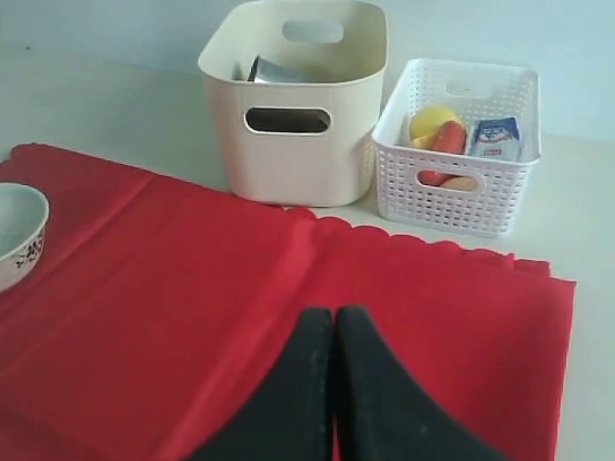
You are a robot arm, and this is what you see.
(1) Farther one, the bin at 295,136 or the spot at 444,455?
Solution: bin at 295,136
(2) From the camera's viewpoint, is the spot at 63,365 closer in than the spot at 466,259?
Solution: Yes
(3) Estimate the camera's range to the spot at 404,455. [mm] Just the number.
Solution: 68
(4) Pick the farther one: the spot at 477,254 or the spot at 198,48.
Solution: spot at 198,48
